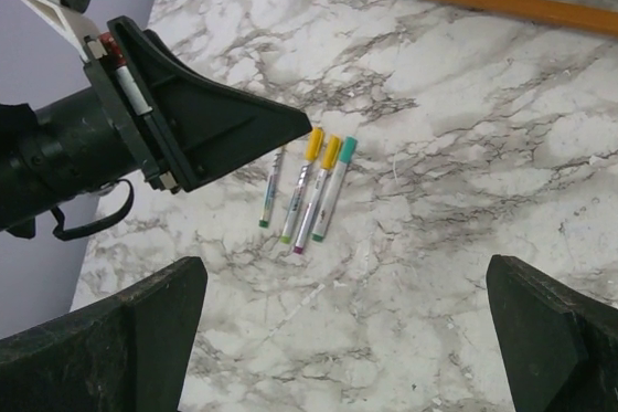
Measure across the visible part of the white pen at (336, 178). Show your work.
Actual span ≈ 12.3 cm
Opposite edges: (315, 241), (351, 137)
Span in pixels = √((351 - 315)² + (241 - 137)²) = 110 px
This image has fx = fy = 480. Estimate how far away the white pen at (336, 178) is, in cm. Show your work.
Depth = focal length × actual span / span in pixels = 480 × 12.3 / 110 = 53.7 cm
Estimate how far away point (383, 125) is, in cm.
53.3
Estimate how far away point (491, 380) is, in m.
0.41
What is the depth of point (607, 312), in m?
0.10
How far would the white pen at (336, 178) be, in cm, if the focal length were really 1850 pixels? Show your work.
Depth = focal length × actual span / span in pixels = 1850 × 12.3 / 110 = 206.9 cm
